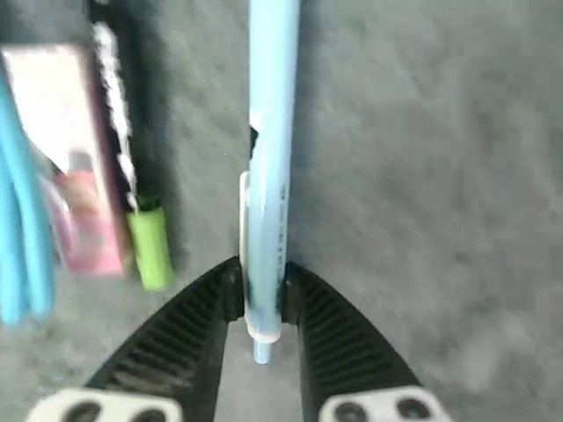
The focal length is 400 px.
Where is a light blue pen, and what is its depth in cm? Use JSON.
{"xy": [274, 19], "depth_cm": 8.7}
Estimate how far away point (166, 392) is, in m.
0.079
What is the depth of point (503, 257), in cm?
12.4
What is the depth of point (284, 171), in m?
0.101
